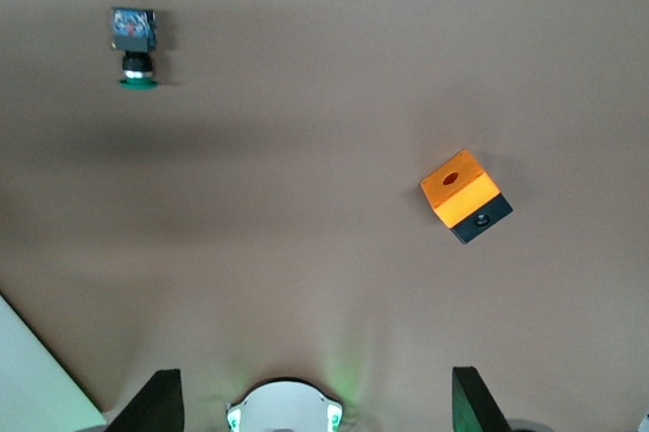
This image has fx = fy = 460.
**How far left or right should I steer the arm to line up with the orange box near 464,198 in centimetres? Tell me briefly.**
From here, 14.6 centimeters right.

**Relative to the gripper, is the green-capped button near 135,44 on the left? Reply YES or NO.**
YES

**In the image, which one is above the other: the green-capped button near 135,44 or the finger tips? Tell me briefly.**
The green-capped button near 135,44 appears above the finger tips in the image.

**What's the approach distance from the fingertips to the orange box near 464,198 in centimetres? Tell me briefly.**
I'd say 36.0 centimeters.

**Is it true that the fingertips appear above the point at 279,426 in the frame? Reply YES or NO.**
YES.

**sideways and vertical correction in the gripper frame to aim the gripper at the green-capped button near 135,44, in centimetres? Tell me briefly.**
Move 20.0 centimeters left and 18.9 centimeters up.

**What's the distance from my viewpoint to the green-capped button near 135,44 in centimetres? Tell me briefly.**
Looks like 45.9 centimeters.

